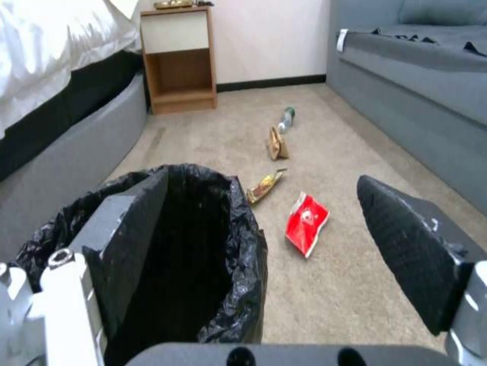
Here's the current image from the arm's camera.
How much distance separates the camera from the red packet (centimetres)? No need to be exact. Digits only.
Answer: 67
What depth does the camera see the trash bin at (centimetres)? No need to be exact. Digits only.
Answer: 41
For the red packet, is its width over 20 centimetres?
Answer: No
